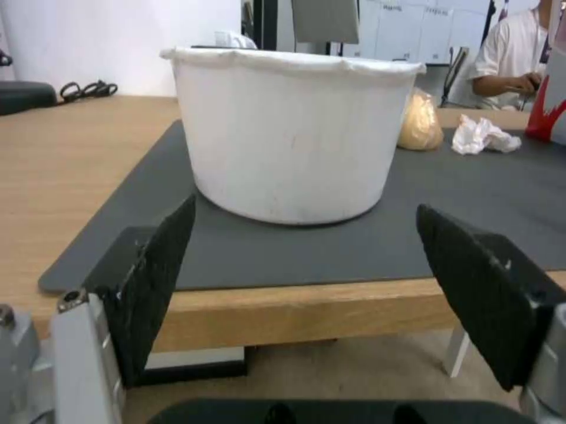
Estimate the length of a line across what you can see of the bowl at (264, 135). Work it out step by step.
Physical span ≈ 17.6 cm
Endpoints: (184, 129), (395, 147)
Apparent span = sqrt((395 - 184)^2 + (147 - 129)^2) = 212 px
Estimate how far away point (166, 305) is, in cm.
10.4
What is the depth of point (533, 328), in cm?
7.1
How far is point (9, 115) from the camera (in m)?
0.480
